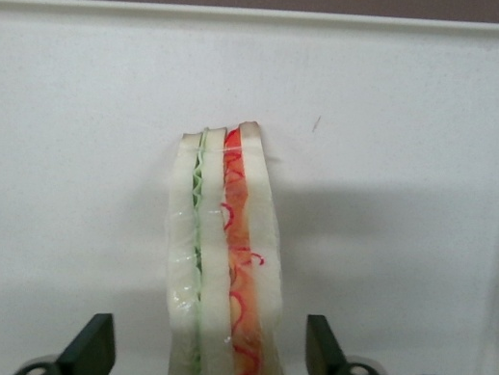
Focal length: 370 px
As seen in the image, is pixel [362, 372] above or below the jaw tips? Below.
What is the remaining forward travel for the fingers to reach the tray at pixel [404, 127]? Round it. 7cm.
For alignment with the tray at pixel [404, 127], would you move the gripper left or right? Right.
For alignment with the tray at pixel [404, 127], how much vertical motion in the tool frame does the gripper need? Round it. Up: 9cm.
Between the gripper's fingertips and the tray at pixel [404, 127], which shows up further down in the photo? The gripper's fingertips.
